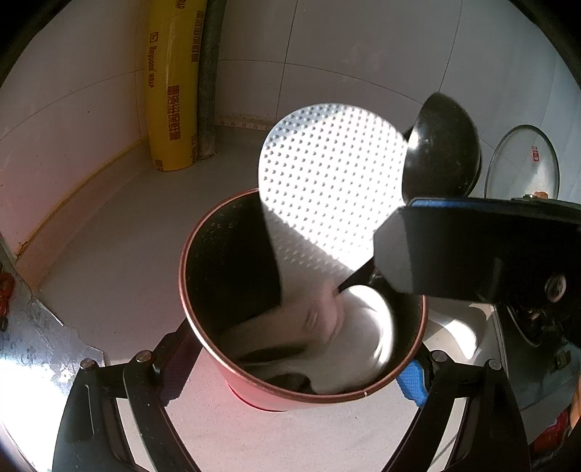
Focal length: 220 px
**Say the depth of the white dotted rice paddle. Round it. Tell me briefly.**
9 centimeters from the camera.

